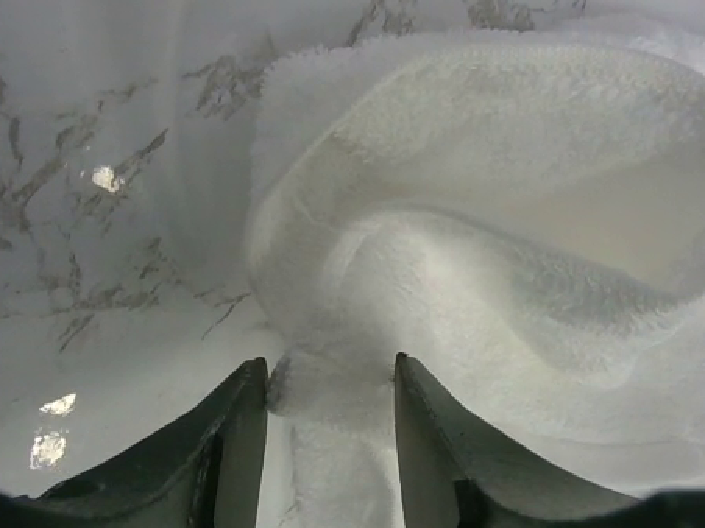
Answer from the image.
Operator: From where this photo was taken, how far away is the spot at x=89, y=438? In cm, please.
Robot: 14.5cm.
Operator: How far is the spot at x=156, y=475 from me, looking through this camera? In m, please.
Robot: 0.078m.
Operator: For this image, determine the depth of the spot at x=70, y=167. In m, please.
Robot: 0.126m.
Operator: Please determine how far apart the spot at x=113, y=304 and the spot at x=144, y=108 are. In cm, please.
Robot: 4.5cm.
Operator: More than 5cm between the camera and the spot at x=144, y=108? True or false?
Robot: True.
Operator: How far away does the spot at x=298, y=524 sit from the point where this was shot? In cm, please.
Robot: 20.1cm.
